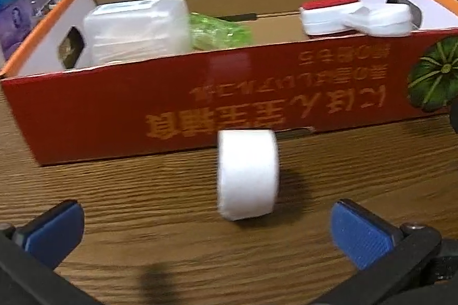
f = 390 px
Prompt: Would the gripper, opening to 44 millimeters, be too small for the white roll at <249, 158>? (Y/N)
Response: N

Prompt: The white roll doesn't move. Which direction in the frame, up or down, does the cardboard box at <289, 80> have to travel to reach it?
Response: down

